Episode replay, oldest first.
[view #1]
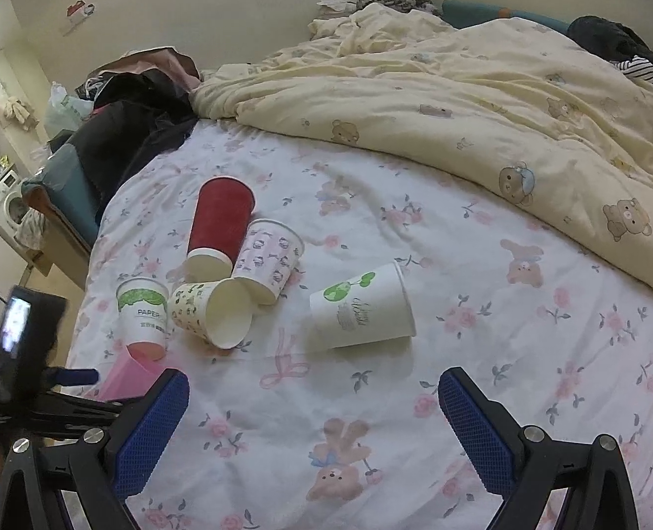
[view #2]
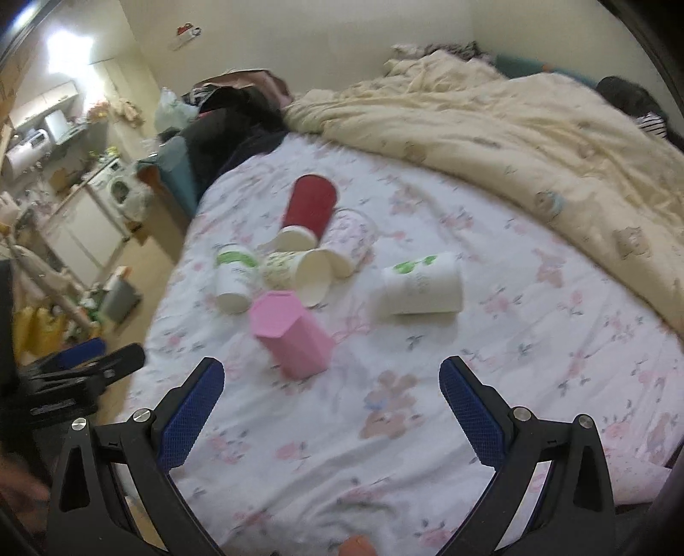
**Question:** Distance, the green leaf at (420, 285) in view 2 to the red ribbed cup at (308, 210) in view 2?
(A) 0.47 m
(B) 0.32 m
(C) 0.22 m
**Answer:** (C)

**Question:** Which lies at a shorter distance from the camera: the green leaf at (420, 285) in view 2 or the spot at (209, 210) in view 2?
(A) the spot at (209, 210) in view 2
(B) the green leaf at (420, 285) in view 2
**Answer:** (B)

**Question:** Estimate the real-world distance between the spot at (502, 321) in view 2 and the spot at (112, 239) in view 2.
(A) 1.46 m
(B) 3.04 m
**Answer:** (B)

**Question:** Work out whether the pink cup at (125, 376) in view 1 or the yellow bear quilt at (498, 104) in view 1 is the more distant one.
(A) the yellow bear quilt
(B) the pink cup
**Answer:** (A)

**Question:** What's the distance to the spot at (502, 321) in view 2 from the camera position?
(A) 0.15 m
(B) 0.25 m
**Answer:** (B)

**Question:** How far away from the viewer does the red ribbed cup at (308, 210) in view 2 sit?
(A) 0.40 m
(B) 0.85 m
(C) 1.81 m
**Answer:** (A)

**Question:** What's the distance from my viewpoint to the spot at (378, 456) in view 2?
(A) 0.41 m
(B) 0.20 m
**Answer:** (B)

